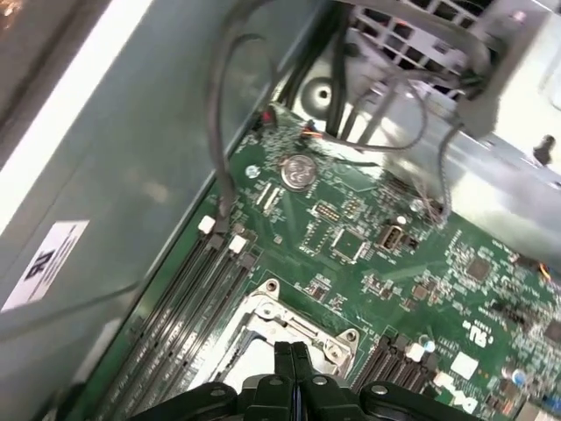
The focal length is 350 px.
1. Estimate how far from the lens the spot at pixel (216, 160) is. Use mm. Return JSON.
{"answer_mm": 134}
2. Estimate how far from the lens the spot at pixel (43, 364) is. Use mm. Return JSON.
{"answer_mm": 146}
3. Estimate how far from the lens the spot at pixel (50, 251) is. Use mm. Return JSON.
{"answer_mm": 101}
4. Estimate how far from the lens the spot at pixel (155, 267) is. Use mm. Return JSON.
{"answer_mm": 204}
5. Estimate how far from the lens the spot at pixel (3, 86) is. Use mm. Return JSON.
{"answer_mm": 62}
